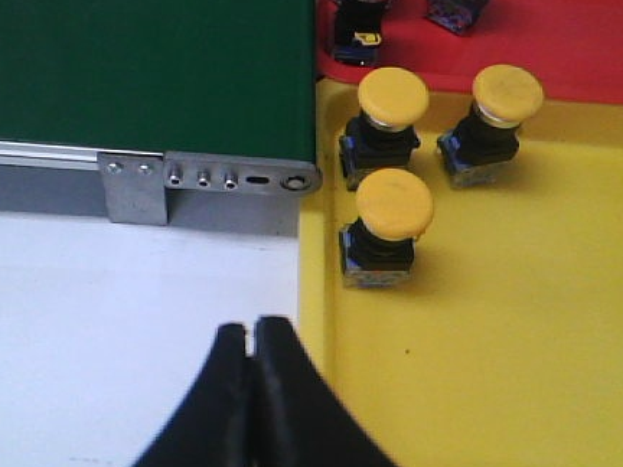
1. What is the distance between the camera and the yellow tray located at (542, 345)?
The camera sees the yellow tray located at (542, 345) at a depth of 15.7 inches.
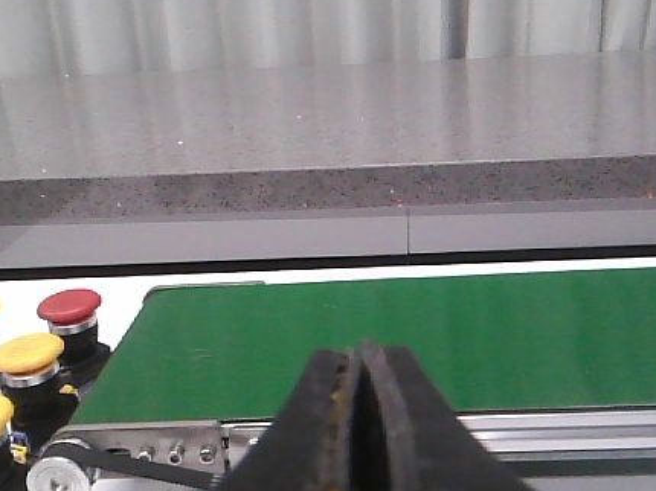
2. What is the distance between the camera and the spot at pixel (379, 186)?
The camera sees the spot at pixel (379, 186) at a depth of 25.6 inches.
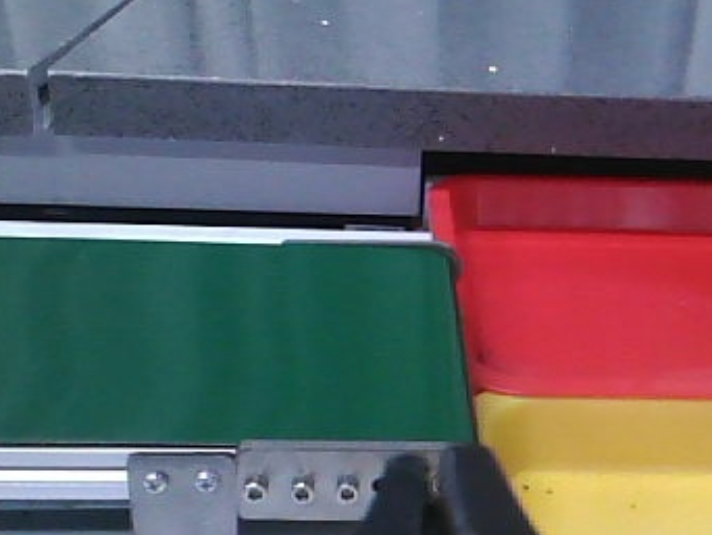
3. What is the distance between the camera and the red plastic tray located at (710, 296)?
The camera sees the red plastic tray located at (710, 296) at a depth of 22.1 inches.
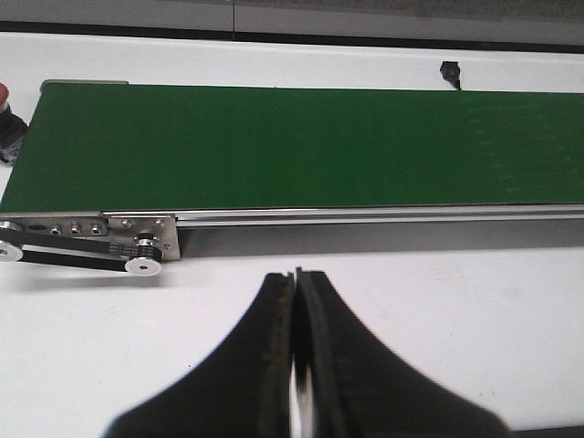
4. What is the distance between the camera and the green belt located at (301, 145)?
The camera sees the green belt located at (301, 145) at a depth of 15.7 inches.
